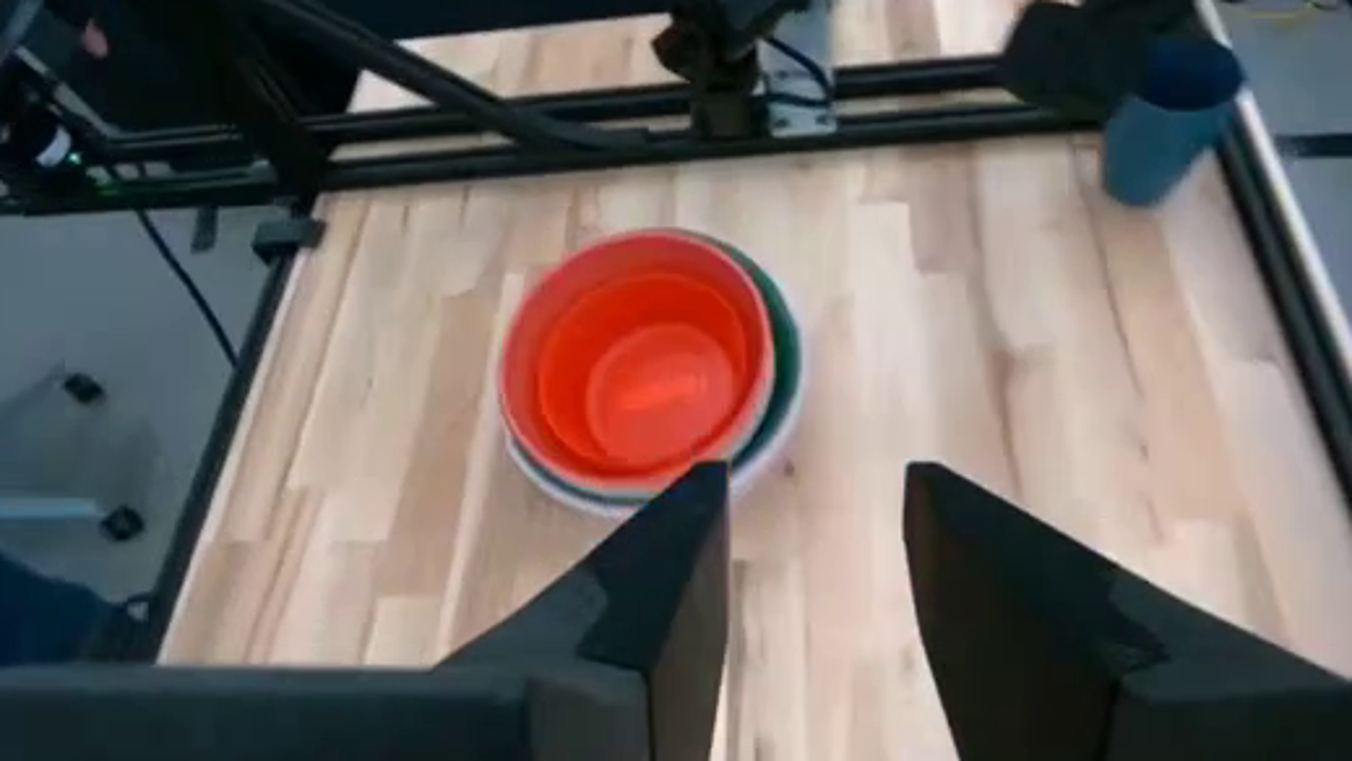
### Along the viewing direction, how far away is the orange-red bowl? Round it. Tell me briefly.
In this image, the depth of the orange-red bowl is roughly 0.52 m.

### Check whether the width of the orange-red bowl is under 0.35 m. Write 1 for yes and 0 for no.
1

